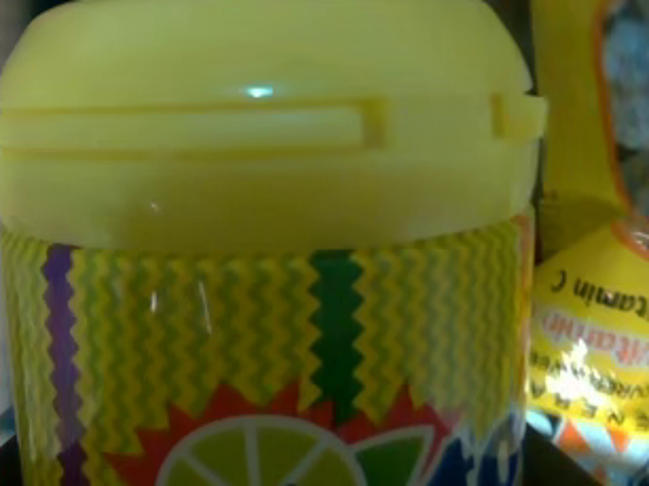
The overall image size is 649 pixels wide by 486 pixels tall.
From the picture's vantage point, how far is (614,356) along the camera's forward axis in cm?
13.7

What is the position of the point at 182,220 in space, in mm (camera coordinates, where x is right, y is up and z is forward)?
(-11, 2, 51)

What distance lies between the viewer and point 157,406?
0.052m

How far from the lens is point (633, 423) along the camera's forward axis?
13.9cm

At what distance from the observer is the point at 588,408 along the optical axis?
0.459ft

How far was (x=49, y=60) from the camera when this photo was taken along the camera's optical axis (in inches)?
2.11

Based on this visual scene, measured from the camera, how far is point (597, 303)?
13.5 cm

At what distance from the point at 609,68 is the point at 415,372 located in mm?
98

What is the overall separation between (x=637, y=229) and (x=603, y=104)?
2.4 cm

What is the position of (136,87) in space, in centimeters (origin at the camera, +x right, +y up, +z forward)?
(-1.4, 1.2, 4.9)

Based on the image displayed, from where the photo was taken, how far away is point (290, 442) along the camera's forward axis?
0.169 ft

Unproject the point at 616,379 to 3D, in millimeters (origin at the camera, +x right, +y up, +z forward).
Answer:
(56, -26, 137)

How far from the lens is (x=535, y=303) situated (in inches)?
5.52

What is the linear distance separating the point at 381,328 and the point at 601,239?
0.318 ft

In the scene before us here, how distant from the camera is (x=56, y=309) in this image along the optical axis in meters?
0.054

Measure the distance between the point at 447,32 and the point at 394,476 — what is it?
0.114ft
